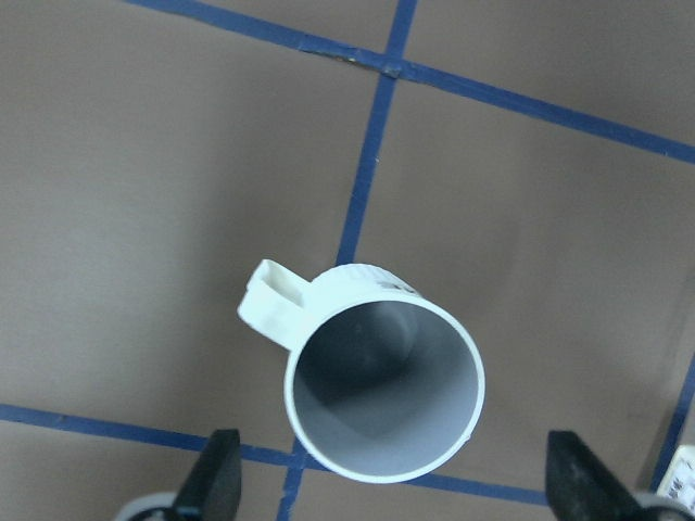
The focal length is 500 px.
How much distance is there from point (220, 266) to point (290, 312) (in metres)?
0.058

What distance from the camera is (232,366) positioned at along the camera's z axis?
322 millimetres

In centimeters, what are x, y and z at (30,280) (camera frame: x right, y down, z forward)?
(-19.3, 1.3, 30.1)

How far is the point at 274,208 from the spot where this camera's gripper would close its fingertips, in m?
0.182

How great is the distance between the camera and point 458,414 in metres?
0.242

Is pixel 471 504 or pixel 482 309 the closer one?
pixel 482 309

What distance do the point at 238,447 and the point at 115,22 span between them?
253 mm

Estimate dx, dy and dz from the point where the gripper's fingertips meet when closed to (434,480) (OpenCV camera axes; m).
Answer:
(0.046, 0.095, 0.189)

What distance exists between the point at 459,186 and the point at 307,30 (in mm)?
129

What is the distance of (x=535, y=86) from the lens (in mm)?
309

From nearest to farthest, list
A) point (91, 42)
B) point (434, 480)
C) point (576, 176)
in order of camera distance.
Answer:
point (91, 42)
point (576, 176)
point (434, 480)

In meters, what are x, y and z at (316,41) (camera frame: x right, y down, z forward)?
(-0.021, -0.127, 0.292)

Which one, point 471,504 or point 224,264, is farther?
point 471,504

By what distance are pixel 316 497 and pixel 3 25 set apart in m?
0.345

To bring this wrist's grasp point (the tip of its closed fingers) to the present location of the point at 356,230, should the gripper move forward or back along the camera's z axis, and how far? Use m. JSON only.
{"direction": "forward", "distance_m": 0.154}

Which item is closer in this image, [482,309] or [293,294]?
[293,294]

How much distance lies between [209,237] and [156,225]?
0.103 feet

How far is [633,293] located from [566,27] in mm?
178

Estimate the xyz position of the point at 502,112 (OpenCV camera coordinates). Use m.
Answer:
(0.092, -0.091, 0.310)

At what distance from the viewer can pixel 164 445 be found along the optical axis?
1.073 ft

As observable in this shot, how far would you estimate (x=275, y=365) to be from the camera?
325 mm

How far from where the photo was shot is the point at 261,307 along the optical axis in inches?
11.28

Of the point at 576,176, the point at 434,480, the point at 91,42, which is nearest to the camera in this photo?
the point at 91,42

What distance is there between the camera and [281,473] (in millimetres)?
339

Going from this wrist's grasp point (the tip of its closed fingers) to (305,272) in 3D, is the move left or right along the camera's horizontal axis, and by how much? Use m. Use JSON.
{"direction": "left", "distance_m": 0.041}

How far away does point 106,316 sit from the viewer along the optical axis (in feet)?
1.015

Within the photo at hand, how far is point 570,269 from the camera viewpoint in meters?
0.331
